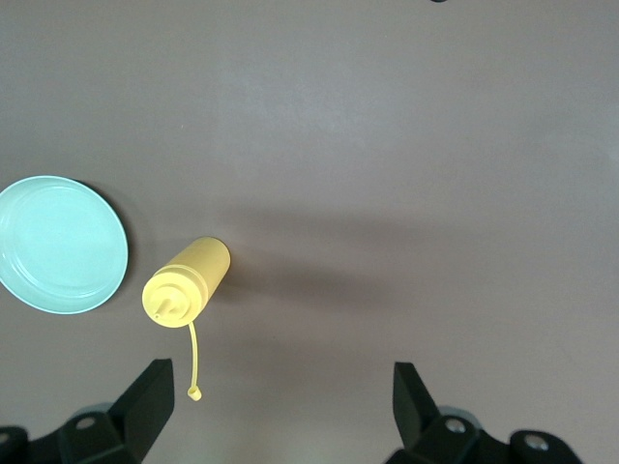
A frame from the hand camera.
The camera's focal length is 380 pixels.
Is the yellow squeeze bottle left or right of the gripper, and by how much (centimetres)?
left: 12.2 cm
How far away does the yellow squeeze bottle sit from the point where this was shot (centimetres)?
38.1 cm
